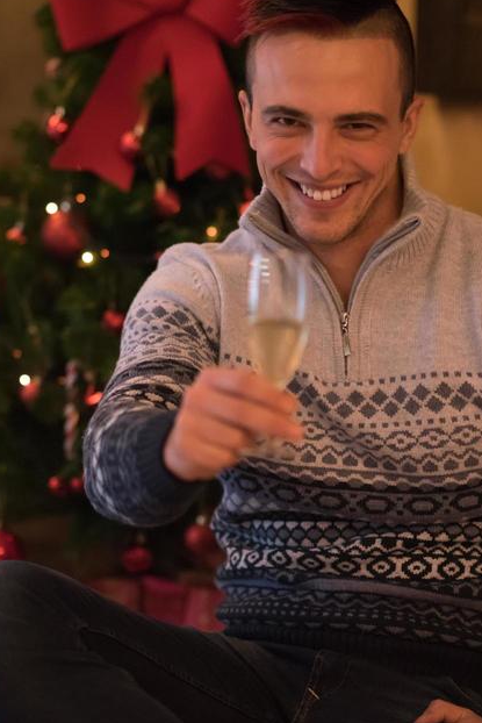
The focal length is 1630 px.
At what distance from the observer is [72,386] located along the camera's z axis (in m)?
3.02

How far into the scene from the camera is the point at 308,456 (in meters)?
2.04

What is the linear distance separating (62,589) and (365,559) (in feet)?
1.24

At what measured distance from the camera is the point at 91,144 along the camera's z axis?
3.01 meters

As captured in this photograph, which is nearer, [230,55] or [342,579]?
[342,579]

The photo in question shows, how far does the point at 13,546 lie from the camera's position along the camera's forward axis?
3.08 meters

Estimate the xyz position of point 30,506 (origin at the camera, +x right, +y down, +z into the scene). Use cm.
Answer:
(-40, 28, 316)

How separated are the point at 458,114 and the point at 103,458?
1.78 metres

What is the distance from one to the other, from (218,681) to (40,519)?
1.72 m

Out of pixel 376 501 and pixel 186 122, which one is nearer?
pixel 376 501

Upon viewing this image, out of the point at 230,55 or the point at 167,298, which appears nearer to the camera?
the point at 167,298

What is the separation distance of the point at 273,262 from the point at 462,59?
1.85 meters

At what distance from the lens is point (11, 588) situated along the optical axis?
187 centimetres

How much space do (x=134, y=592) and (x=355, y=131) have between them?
49.2 inches

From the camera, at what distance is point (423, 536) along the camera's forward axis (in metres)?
2.01

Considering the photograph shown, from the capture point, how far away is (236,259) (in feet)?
7.07

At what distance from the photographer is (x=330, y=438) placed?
2045mm

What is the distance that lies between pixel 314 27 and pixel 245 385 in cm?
71

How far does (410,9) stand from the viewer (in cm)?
348

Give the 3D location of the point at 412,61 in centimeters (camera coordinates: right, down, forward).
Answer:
(23, -40, 216)

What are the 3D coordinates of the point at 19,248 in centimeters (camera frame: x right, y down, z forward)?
(-42, -21, 311)
